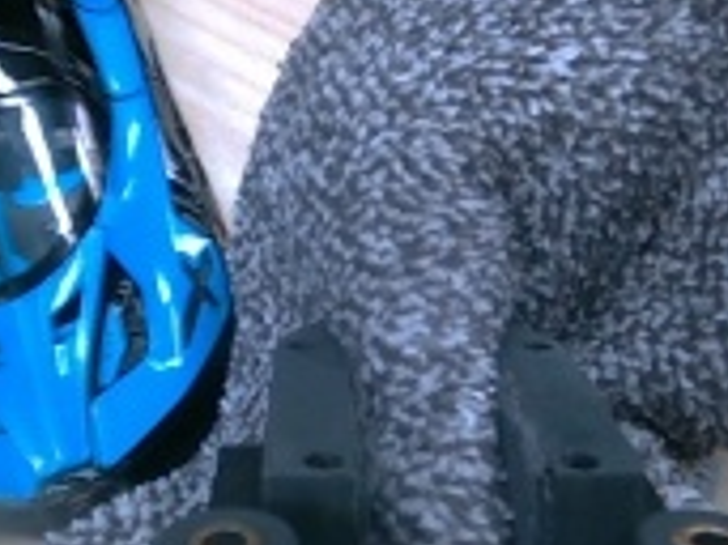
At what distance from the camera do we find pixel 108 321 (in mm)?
134

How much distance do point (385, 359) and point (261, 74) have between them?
0.353ft

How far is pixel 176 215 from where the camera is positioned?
141 mm

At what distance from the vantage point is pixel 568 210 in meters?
0.101

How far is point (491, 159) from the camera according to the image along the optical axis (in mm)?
101

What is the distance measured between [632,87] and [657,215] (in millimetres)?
14

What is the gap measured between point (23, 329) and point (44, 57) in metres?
0.049

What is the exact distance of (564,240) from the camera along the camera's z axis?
0.102 meters

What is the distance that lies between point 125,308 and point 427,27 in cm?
6.2

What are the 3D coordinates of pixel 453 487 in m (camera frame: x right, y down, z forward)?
(0.008, 0.019, 0.082)

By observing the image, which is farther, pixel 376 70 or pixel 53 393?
pixel 53 393

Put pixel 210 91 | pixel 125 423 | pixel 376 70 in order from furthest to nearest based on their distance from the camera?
1. pixel 210 91
2. pixel 125 423
3. pixel 376 70

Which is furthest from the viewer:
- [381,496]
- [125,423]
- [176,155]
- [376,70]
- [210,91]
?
[210,91]

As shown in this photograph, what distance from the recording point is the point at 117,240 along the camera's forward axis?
5.47 inches

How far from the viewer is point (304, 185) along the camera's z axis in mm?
107

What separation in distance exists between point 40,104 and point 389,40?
71 millimetres

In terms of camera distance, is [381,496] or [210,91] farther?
[210,91]

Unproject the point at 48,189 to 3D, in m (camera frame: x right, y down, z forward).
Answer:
(-0.049, -0.013, 0.143)

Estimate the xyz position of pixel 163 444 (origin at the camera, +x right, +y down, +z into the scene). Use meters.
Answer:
(-0.029, 0.025, 0.132)

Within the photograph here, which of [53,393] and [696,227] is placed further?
[53,393]

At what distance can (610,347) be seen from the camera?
4.02 inches

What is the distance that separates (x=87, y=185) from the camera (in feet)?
0.470

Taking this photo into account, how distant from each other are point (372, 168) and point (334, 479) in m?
0.043
